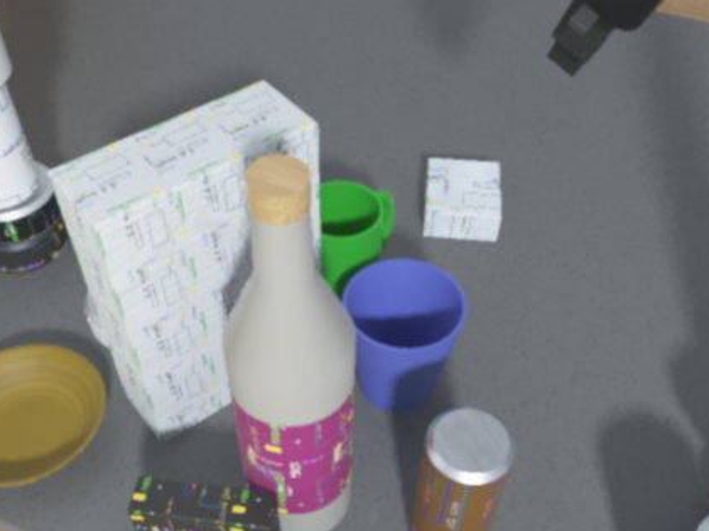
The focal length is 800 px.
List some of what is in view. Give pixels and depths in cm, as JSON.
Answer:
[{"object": "bottle", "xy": [291, 359], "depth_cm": 41.7}, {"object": "bowl", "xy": [17, 415], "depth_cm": 62.1}]

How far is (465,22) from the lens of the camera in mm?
1056

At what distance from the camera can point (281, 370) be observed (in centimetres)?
41.9

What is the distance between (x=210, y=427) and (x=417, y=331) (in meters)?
0.186

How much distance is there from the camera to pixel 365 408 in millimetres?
637

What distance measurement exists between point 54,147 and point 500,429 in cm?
60.9

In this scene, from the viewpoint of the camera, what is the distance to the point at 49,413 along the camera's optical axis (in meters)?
0.623

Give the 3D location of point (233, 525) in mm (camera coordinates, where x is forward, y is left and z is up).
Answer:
(489, 76, -164)

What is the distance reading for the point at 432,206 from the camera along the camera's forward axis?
763mm

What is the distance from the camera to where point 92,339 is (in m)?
0.681

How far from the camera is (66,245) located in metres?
0.761

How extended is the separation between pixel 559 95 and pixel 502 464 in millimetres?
603

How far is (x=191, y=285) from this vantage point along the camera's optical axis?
1.727 feet

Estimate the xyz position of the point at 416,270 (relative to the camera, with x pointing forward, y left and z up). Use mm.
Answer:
(622, -48, -5)
